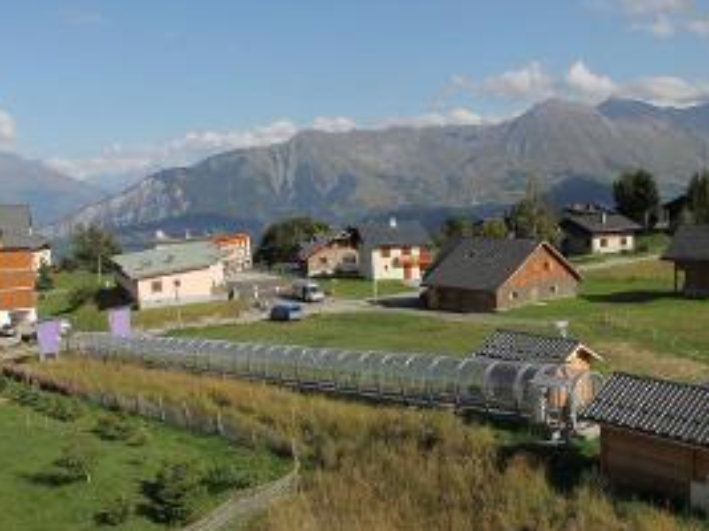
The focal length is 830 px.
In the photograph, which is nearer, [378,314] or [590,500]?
[590,500]

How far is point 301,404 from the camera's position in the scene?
125 ft

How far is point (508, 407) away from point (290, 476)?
8.94 metres

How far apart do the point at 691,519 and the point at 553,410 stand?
345 inches

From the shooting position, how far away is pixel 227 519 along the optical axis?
26.9 meters

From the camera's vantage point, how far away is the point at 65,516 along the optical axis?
31109 millimetres

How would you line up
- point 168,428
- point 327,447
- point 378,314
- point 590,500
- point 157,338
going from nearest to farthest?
point 590,500
point 327,447
point 168,428
point 157,338
point 378,314

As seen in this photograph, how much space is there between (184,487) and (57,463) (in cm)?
865

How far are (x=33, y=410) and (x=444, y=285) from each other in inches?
1500

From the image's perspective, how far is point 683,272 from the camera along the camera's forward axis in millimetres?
74244

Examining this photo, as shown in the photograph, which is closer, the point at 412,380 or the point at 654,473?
the point at 654,473

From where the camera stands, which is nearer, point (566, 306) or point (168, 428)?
point (168, 428)

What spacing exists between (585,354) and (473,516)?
12.3 meters

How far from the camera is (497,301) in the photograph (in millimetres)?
71412

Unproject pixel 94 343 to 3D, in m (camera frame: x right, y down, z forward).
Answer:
(-19.26, 6.09, 64.70)

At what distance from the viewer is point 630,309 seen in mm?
66991

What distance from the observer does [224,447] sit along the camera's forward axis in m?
37.2

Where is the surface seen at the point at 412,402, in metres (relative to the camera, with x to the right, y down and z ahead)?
(2.69, 6.12, 36.37)

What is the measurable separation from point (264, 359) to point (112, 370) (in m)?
12.1

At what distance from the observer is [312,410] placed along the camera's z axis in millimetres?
36611

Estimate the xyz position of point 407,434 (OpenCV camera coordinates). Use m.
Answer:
(2.09, 6.42, 30.96)

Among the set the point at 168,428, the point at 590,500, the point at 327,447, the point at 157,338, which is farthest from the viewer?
the point at 157,338

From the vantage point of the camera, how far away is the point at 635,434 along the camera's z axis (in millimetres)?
23974
